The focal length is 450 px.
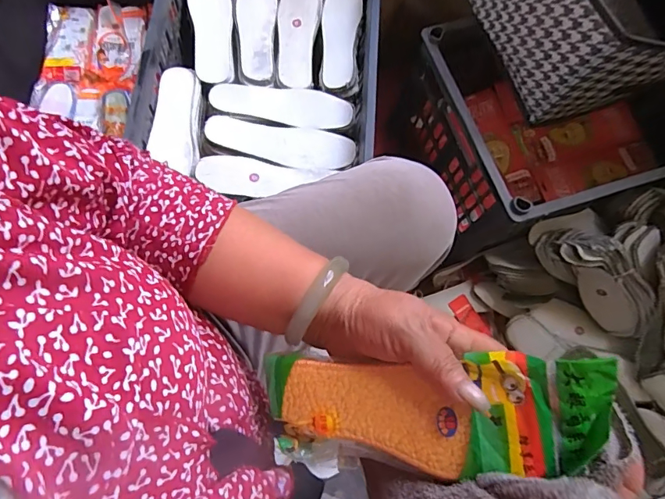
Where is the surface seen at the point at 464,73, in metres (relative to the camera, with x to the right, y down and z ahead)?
(0.244, -0.331, 0.888)

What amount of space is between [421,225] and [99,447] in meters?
0.325

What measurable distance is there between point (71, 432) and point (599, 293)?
82.6 cm

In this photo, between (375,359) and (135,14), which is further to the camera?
(135,14)

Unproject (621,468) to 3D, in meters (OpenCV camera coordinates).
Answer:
(0.152, 0.117, 0.251)

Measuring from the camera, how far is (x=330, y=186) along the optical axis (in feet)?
1.438

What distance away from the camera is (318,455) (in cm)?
31.8

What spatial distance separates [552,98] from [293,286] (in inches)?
20.94

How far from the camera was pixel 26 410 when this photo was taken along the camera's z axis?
16.1 centimetres

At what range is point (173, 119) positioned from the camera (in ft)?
2.239

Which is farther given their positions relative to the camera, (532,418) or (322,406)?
(322,406)

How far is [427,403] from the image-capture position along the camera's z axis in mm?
288

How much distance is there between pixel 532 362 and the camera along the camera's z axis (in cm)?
26.5

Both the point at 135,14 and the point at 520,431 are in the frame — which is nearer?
the point at 520,431

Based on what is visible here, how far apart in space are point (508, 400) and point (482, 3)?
25.77 inches

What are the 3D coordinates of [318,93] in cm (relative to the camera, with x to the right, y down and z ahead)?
(-2.6, -25.1, 73.8)

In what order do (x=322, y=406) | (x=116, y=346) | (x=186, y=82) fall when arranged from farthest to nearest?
(x=186, y=82)
(x=322, y=406)
(x=116, y=346)

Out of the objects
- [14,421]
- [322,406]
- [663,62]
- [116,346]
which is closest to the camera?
[14,421]

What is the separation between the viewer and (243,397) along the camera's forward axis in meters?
0.322

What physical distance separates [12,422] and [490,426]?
0.244 m

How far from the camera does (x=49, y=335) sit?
0.181 metres

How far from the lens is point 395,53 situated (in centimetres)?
96.5

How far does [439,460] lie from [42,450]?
219 millimetres
